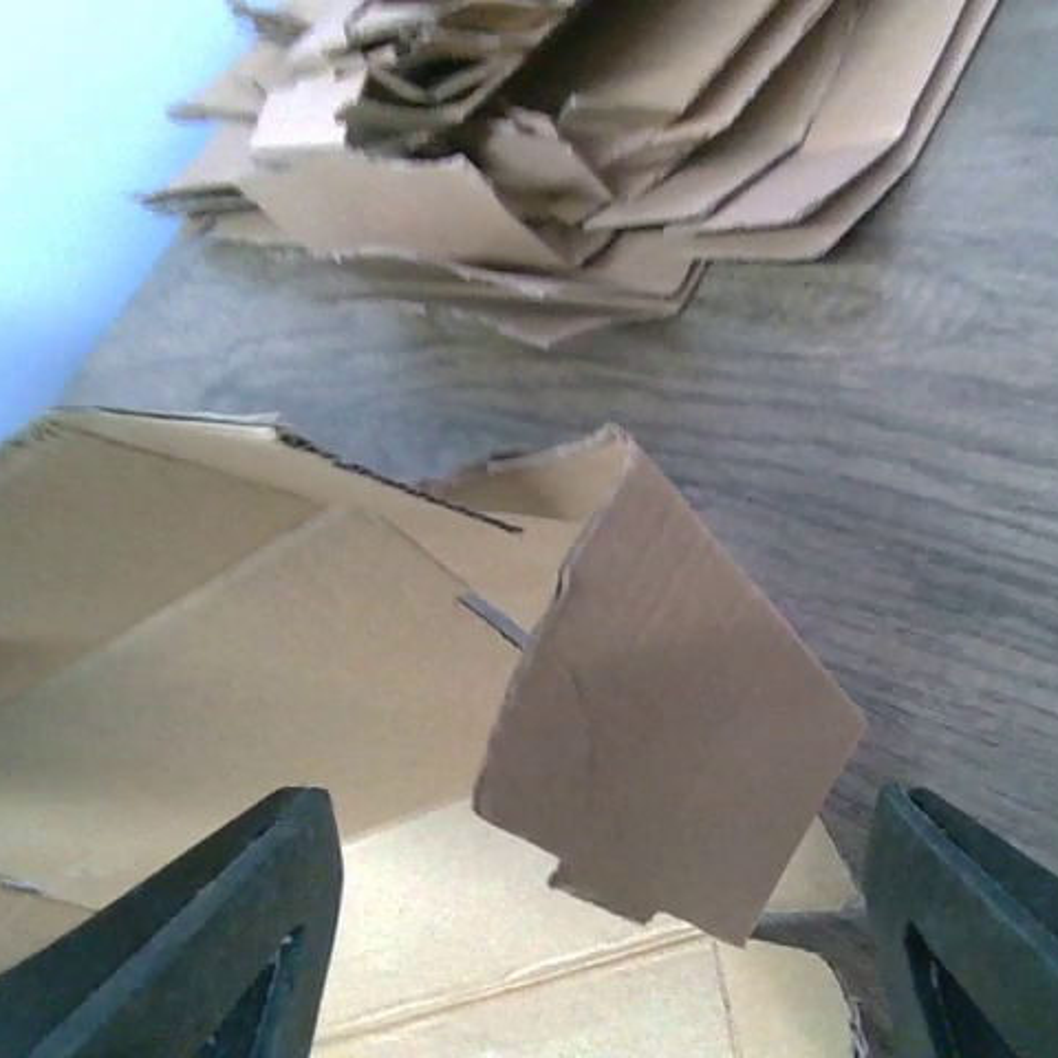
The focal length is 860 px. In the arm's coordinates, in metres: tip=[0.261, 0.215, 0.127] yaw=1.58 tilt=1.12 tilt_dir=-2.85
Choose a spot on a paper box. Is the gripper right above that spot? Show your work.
Paper box: pixel (212, 616)
Spot straight below the gripper: (878, 968)
Gap right in the picture ≈ -0.076 m
Gap up in the picture ≈ 0.047 m
Picture right, in the arm's axes = (cos(yaw), sin(yaw)) = (cos(1.58), sin(1.58)) = (-0.009, 1.000)
Picture up, in the arm's axes = (-sin(yaw), cos(yaw)) = (-1.000, -0.009)
Move = gap right × picture right + gap up × picture up = -0.076 × (-0.009, 1.000) + 0.047 × (-1.000, -0.009) = (-0.046, -0.076) m
Goal = tip + move = (0.261, 0.215) + (-0.046, -0.076) = (0.215, 0.139) m
Length of the move = √((-0.046)² + (-0.076)²) = 0.089 m
Lined up (within 0.02 m)? 0.089 ≥ 0.02, so no
